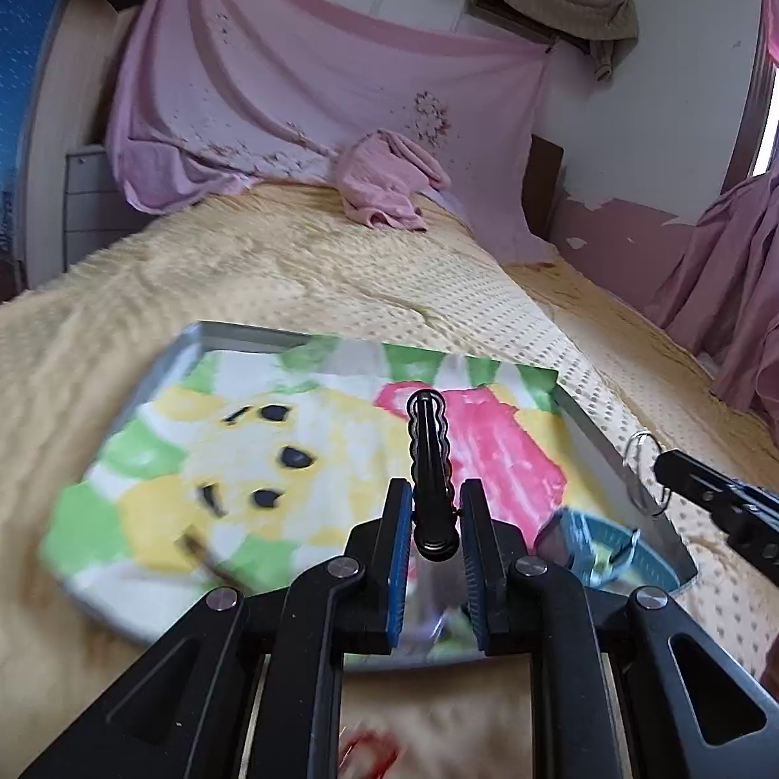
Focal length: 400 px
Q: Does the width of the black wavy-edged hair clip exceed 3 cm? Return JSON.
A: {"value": false}
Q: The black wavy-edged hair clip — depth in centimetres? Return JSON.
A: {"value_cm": 12.8}
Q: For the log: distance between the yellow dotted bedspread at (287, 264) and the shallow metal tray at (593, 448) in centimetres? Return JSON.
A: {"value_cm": 46.8}
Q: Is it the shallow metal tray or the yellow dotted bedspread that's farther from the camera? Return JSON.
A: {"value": "yellow dotted bedspread"}
